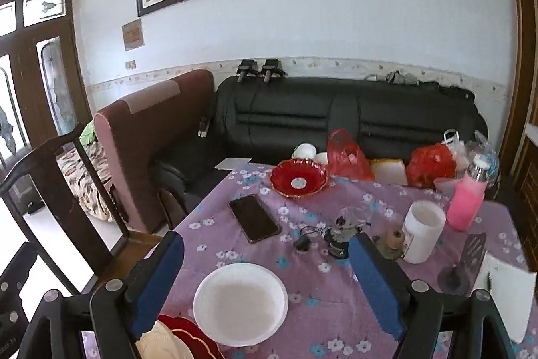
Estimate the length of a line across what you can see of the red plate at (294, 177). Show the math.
Real size: about 16.0 cm
Edges: (270, 178), (327, 178)
Size in the image = 327 - 270 = 57 px
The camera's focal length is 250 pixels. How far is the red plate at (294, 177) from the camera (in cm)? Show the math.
Distance = focal length * real size / size in the image = 250 * 16.0 / 57 = 70.2 cm
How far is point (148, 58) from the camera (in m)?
2.003
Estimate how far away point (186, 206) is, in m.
1.381
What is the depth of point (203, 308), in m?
0.346
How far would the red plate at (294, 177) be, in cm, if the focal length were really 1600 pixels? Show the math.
Distance = focal length * real size / size in the image = 1600 * 16.0 / 57 = 449.1 cm
